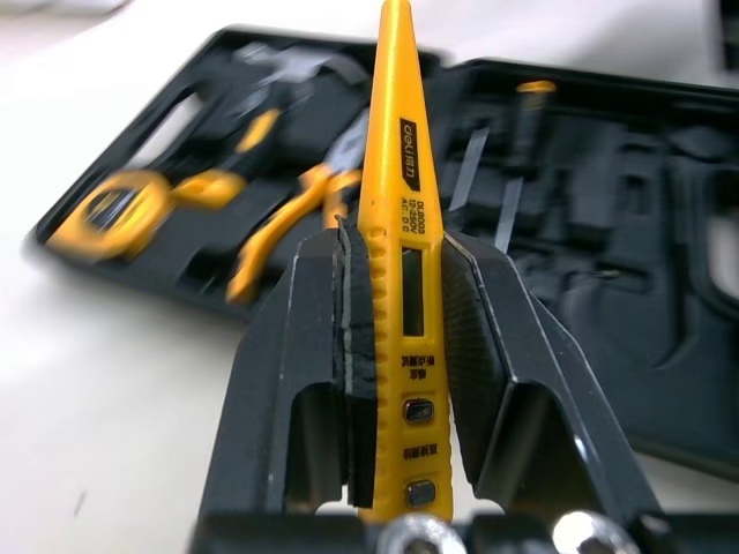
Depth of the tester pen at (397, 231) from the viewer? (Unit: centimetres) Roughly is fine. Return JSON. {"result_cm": 9}
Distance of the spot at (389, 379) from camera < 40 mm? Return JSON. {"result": false}
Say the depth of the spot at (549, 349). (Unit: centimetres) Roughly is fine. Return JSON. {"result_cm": 6}
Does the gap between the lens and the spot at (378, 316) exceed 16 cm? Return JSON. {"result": false}
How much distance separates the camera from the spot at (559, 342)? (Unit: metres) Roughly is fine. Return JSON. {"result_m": 0.06}
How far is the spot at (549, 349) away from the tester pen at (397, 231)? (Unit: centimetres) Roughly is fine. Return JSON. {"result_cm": 4}
